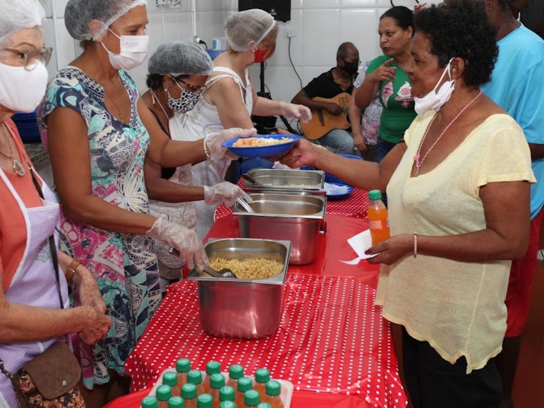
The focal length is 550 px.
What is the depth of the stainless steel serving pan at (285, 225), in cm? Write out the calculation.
Edges: (232, 213), (325, 213)
Real size ~ 34.2 cm
Apparent size = 325 - 232 = 93 px
Depth = focal length * real size / apparent size = 550 * 34.2 / 93 = 202.3 cm
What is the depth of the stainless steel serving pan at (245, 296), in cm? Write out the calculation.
Edges: (188, 278), (286, 278)
Real size ~ 26.0 cm
Apparent size = 286 - 188 = 98 px
Depth = focal length * real size / apparent size = 550 * 26.0 / 98 = 145.9 cm
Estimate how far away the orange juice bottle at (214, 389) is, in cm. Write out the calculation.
Edges: (217, 373), (216, 407)
Real size ~ 7.1 cm
Apparent size = sqrt((217 - 216)**2 + (407 - 373)**2) = 34 px
Depth = focal length * real size / apparent size = 550 * 7.1 / 34 = 114.9 cm
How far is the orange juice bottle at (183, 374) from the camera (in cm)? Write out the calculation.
Edges: (181, 358), (185, 383)
Real size ~ 5.4 cm
Apparent size = sqrt((185 - 181)**2 + (383 - 358)**2) = 25 px
Depth = focal length * real size / apparent size = 550 * 5.4 / 25 = 118.8 cm
